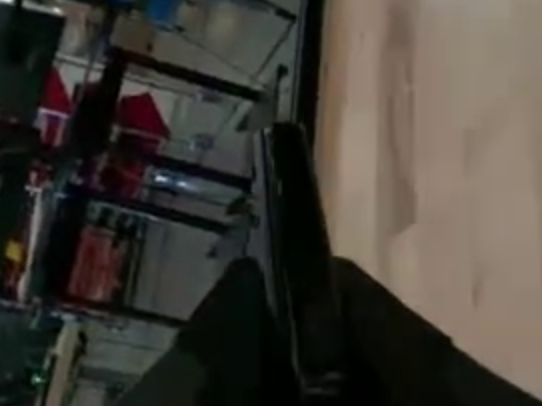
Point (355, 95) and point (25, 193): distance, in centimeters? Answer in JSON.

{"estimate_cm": 287}

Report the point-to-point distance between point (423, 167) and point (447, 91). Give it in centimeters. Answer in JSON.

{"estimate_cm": 5}

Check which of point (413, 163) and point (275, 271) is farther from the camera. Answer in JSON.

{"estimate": "point (413, 163)"}

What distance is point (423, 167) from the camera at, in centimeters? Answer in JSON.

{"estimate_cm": 40}

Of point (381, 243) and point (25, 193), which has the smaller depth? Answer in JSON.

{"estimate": "point (381, 243)"}

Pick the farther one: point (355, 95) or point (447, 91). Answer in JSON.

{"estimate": "point (355, 95)"}

